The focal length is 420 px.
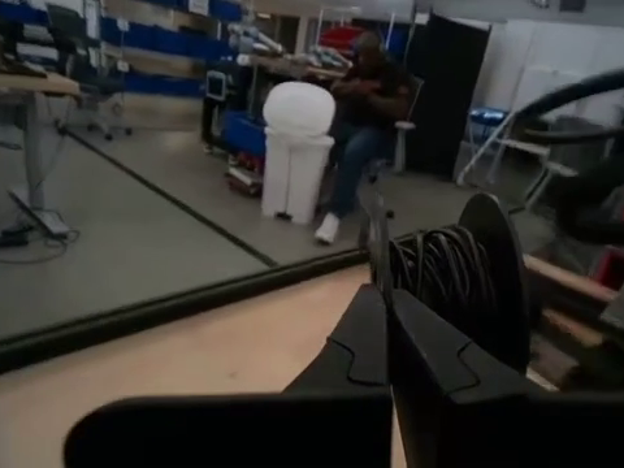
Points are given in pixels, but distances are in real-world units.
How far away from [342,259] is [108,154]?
370.3cm

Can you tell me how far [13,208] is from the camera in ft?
7.948

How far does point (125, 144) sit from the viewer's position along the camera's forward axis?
4095 mm

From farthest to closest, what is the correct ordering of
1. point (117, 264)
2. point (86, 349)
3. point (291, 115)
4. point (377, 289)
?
1. point (291, 115)
2. point (117, 264)
3. point (86, 349)
4. point (377, 289)

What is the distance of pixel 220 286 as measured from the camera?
0.445 meters

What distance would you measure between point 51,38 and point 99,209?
96.1cm

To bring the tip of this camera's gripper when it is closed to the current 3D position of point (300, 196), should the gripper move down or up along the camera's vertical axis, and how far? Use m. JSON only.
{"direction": "up", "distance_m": 0.268}

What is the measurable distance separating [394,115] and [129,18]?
12.179ft

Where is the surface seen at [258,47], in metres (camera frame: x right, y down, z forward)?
(-0.447, -1.578, 3.623)

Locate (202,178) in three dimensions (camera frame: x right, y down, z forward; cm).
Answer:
(-88.7, -45.1, 355.3)

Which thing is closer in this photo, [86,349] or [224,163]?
[86,349]

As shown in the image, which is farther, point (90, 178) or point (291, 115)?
point (90, 178)

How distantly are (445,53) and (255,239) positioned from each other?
8.107 feet

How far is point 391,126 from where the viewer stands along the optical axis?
9.391 feet

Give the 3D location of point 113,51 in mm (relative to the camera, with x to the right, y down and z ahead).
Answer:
(-2194, -2037, 4919)

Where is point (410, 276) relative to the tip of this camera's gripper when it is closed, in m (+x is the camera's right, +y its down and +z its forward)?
(0.010, -0.006, 0.025)

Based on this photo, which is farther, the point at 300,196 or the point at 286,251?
the point at 300,196

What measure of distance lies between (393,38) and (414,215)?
2285 mm

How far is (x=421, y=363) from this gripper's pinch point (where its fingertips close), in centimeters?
3.7

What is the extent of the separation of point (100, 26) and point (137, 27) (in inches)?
14.15

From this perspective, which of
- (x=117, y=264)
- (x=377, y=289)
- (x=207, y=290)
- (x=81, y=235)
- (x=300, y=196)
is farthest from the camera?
(x=300, y=196)

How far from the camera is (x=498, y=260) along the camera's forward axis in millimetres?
139

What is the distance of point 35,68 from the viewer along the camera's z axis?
84.11 inches

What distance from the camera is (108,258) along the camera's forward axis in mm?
2114

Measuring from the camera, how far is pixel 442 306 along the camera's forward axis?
0.435 feet

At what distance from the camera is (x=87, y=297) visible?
1.790 metres

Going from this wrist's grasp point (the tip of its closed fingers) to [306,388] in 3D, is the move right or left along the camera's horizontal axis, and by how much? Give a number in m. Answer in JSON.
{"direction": "left", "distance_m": 0.022}
